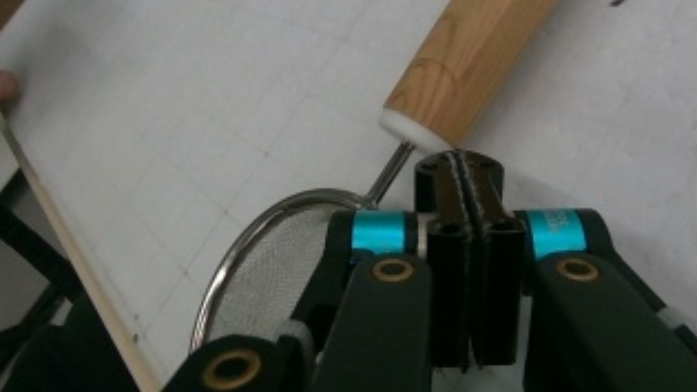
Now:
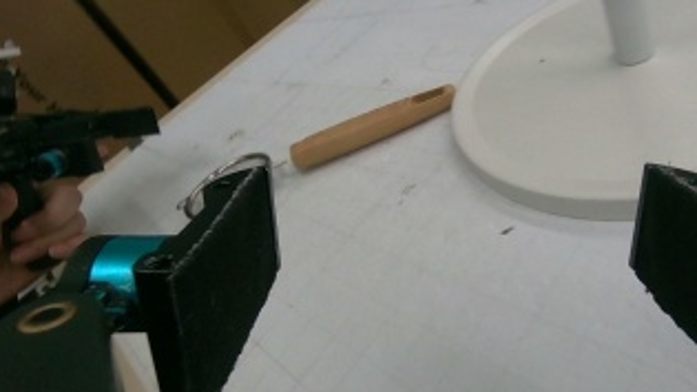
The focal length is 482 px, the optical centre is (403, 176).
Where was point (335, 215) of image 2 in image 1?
[318, 10]
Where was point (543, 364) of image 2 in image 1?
out of view
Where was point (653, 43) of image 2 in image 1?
out of view
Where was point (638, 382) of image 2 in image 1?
out of view
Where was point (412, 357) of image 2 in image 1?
hidden
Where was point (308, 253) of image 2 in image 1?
[284, 71]
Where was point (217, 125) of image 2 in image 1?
out of view
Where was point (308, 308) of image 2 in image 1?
[292, 155]
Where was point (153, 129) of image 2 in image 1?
out of view
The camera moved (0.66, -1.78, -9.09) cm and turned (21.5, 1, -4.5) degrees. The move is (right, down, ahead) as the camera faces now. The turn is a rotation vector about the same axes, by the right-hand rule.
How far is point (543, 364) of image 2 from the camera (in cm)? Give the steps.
In image 1: out of view, so can't triangulate
Depth by eye ≈ 16.7 cm
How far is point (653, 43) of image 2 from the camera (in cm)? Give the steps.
In image 1: out of view, so can't triangulate
Depth by eye ≈ 24.7 cm
